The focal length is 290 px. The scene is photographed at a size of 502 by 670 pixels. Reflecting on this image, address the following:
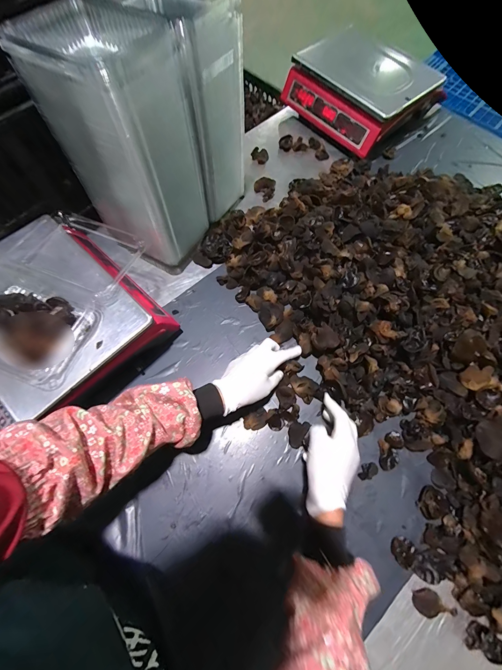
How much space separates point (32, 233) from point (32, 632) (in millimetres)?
500

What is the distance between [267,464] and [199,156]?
1.685 feet

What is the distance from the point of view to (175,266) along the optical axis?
23.22 inches

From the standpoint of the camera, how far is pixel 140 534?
1.373 feet

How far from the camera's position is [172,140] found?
0.41 m

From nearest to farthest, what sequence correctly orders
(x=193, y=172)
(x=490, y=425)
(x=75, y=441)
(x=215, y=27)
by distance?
(x=75, y=441)
(x=215, y=27)
(x=490, y=425)
(x=193, y=172)

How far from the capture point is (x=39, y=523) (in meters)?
0.28

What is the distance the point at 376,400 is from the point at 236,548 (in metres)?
0.31

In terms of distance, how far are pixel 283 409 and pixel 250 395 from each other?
0.295 ft

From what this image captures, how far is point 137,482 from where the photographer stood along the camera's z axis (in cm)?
44.7

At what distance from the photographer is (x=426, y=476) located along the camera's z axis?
1.465 ft

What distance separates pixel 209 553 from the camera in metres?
0.41

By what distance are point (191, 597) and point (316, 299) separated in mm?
481

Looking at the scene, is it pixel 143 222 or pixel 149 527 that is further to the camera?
pixel 143 222

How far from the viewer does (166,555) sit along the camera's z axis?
40.8cm

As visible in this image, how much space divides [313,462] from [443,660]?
30.7cm

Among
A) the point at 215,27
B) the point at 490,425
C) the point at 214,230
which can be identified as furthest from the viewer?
the point at 214,230

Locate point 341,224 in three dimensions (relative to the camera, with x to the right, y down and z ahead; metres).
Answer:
(0.167, -0.203, 0.520)

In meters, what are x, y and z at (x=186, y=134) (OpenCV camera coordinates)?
(-0.095, -0.299, 0.426)

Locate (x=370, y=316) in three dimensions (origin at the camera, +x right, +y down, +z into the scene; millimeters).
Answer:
(201, -32, 474)

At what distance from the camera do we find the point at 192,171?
0.48 metres

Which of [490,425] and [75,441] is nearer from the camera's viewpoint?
[75,441]

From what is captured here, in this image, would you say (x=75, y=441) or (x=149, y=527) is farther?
(x=149, y=527)
